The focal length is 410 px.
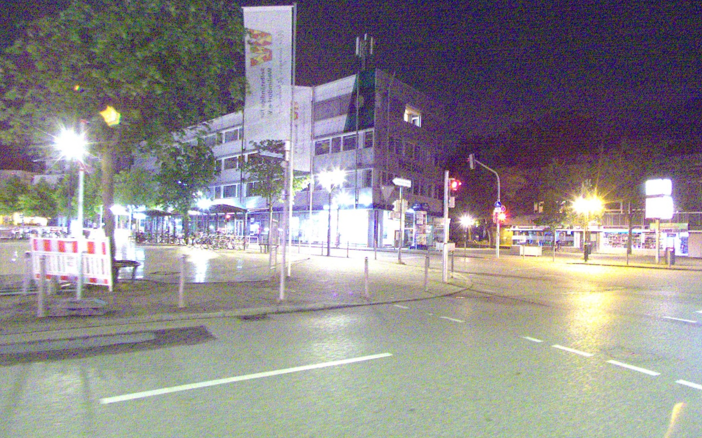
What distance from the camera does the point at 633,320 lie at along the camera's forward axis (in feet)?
24.1

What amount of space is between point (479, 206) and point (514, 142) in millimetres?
31015

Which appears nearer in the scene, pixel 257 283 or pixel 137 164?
pixel 257 283

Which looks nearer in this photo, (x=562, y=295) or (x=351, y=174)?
(x=562, y=295)

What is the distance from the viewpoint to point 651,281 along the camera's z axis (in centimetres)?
1474

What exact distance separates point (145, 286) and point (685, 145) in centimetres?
5731

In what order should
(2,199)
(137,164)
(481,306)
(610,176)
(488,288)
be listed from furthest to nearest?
(2,199)
(610,176)
(137,164)
(488,288)
(481,306)

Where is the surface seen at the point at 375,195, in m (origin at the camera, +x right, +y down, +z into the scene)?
(2.26, -2.08, 38.45)

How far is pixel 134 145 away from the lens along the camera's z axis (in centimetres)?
974

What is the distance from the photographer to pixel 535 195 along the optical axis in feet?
160

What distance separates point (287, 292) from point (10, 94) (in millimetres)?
6343

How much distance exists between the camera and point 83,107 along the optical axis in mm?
8259

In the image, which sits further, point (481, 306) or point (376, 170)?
point (376, 170)

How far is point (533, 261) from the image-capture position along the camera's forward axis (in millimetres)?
23243

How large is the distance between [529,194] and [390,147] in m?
16.8

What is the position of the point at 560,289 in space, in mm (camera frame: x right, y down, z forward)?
(5860, 1894, 11764)

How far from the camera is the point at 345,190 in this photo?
39846 millimetres

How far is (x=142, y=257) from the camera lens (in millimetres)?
16271

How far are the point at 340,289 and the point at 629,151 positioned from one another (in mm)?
43144

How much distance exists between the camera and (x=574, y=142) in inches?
2959

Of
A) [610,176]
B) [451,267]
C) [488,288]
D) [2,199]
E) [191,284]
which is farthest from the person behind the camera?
[2,199]

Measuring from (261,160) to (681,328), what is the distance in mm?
7725

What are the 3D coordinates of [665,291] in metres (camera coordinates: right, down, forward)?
(8.57, 1.93, 11.60)
